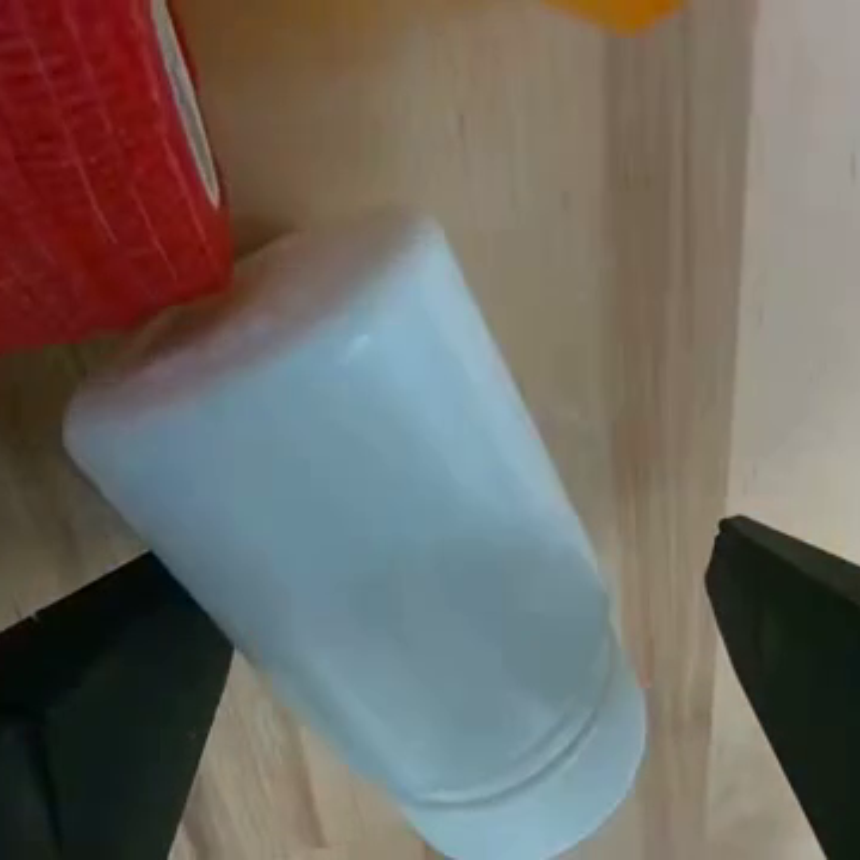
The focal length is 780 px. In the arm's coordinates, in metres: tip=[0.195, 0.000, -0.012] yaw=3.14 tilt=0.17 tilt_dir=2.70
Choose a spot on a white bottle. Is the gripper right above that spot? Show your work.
White bottle: pixel (381, 526)
Where the gripper would land: (496, 559)
Error right in the image: about -0.018 m
Error up in the image: about 0.022 m
Image right, in the arm's axes = (cos(yaw), sin(yaw)) = (cos(3.14), sin(3.14)) = (-1.000, 0.002)
Image up, in the arm's axes = (-sin(yaw), cos(yaw)) = (-0.002, -1.000)
Move = error right * image right + error up * image up = -0.018 * (-1.000, 0.002) + 0.022 * (-0.002, -1.000) = (0.018, -0.022) m
Target = tip + move = (0.195, 0.000) + (0.018, -0.022) = (0.213, -0.022) m
Distance to move = sqrt(0.018^2 + (-0.022)^2) = 0.028 m
Lined up (within 0.02 m)? 0.028 >= 0.02, so no
